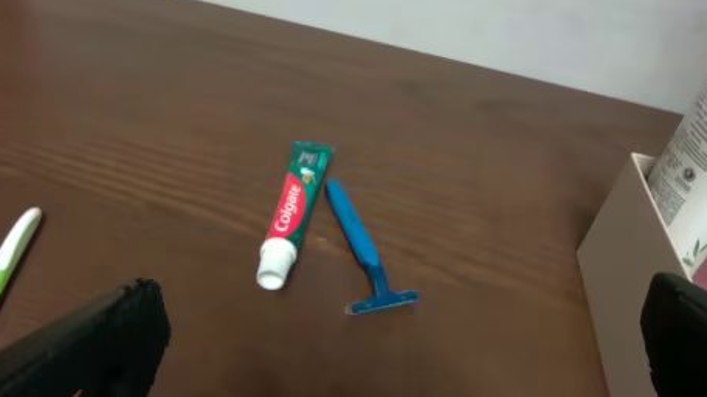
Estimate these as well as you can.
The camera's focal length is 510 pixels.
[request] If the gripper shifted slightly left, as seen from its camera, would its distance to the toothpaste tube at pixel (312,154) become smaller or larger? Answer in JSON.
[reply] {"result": "smaller"}
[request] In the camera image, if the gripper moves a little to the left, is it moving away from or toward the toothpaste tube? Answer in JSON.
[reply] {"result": "toward"}
